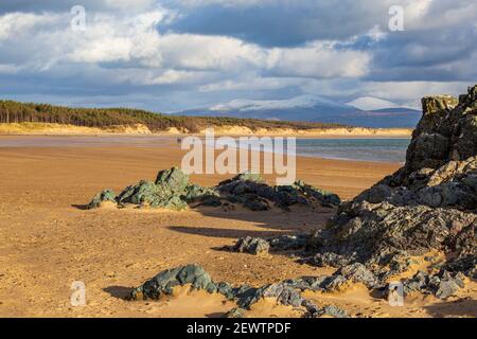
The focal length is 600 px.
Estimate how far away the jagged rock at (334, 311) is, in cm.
576.6
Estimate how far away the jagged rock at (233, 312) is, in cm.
579.5
